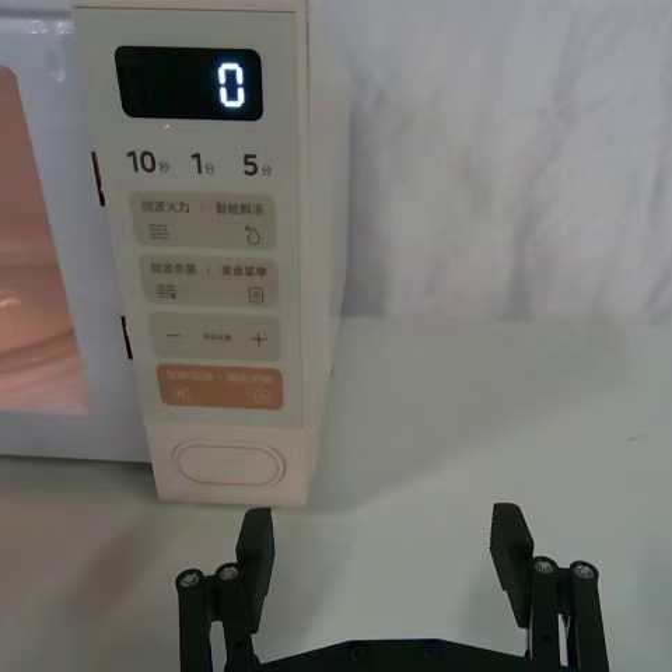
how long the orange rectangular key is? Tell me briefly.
About 2.3 in.

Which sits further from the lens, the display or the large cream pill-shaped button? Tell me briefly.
Looks like the large cream pill-shaped button.

